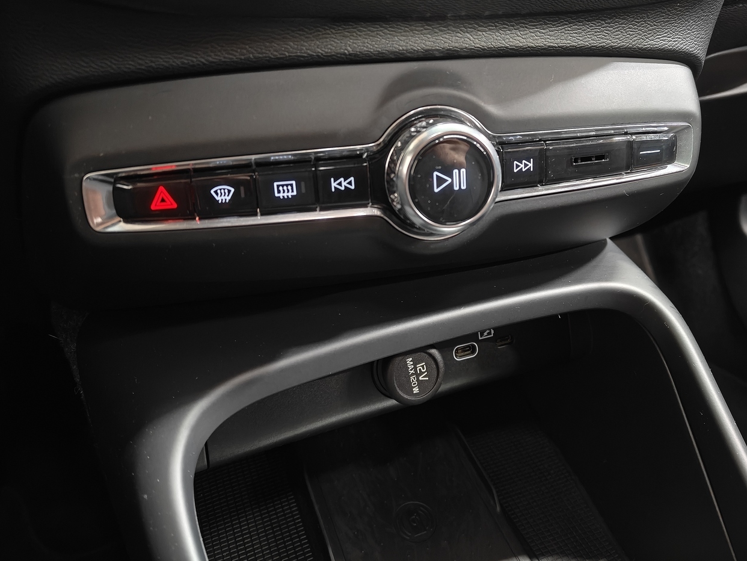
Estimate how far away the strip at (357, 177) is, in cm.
22.8
